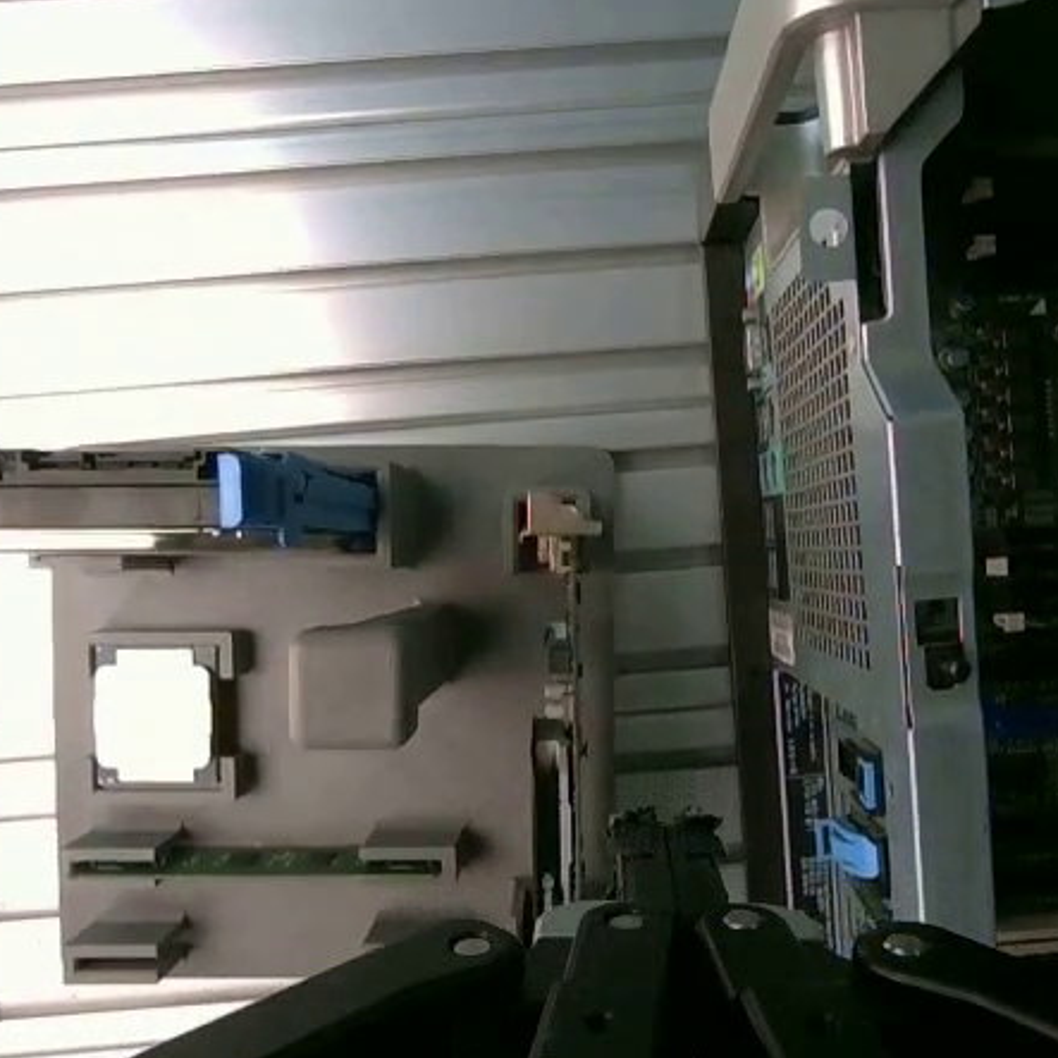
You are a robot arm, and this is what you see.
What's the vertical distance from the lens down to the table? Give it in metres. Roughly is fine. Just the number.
0.37
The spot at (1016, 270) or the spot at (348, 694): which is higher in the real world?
spot at (348, 694)
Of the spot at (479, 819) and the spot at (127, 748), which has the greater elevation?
spot at (127, 748)
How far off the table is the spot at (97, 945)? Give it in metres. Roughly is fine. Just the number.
0.03
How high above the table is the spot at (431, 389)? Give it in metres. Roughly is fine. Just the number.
0.00
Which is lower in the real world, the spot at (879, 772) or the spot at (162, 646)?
spot at (162, 646)
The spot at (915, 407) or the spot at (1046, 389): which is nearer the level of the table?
spot at (1046, 389)
